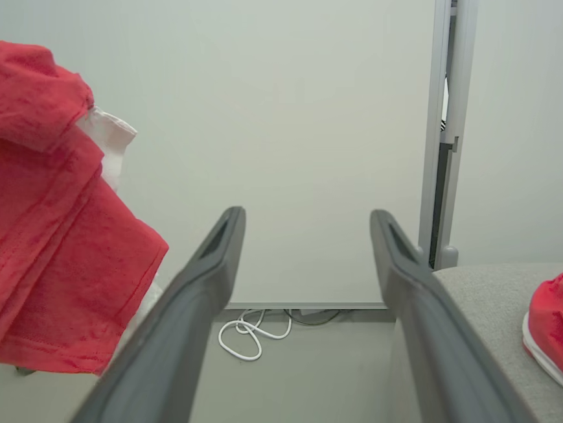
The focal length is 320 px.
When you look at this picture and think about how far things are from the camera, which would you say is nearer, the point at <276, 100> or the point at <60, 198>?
point at <60, 198>

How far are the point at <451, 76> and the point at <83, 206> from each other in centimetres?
67.2

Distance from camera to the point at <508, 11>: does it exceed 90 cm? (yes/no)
no

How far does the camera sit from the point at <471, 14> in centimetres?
55.0

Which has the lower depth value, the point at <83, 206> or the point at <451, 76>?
point at <83, 206>

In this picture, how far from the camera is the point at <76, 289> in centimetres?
21.5

